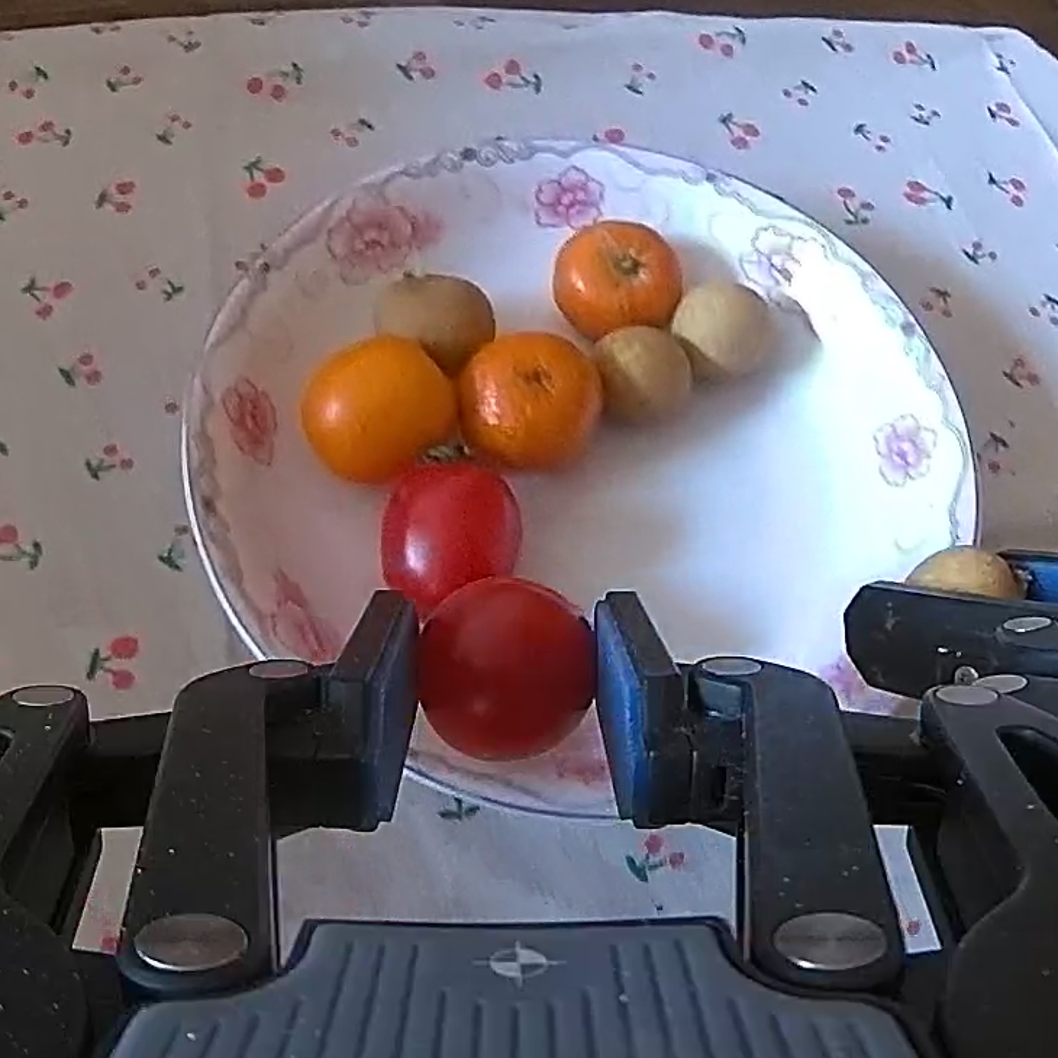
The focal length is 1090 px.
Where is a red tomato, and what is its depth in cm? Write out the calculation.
Pixel: (506, 668)
Edges: (506, 577), (506, 761)
Apparent span = 761 - 577 = 184 px
Physical span ≈ 2.6 cm
Distance = focal length * physical span / apparent span = 1090 * 2.6 / 184 = 15.4 cm
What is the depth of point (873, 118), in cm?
38.0
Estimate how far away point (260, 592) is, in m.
0.219
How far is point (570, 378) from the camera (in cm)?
25.5
